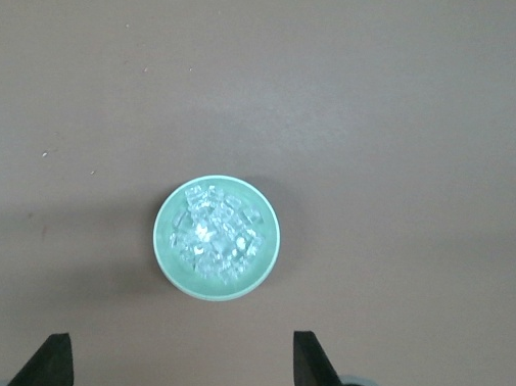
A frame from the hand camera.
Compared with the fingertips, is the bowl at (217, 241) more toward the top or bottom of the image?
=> Top.
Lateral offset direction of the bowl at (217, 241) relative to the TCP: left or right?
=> Right.
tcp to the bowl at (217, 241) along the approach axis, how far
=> 285 mm.
